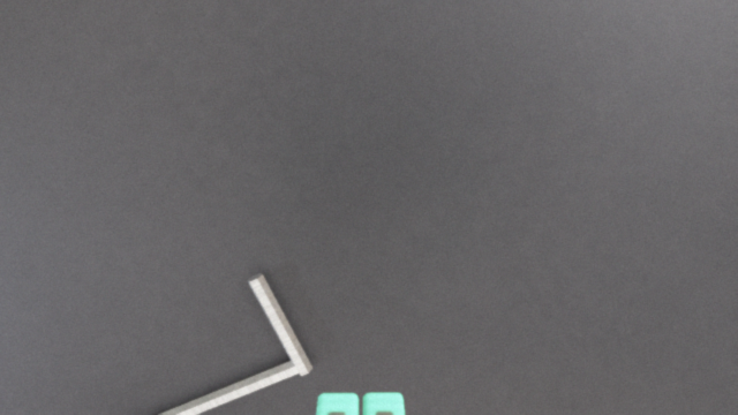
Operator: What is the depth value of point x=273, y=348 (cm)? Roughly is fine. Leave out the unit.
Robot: 15
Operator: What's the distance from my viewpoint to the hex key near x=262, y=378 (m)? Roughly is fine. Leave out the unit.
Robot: 0.15
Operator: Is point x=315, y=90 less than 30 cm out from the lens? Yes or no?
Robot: yes
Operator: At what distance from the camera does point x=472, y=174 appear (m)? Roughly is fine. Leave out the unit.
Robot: 0.14
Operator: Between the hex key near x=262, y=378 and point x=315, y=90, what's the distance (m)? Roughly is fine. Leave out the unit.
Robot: 0.07
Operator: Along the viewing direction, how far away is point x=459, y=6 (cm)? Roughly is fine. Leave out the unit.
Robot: 13
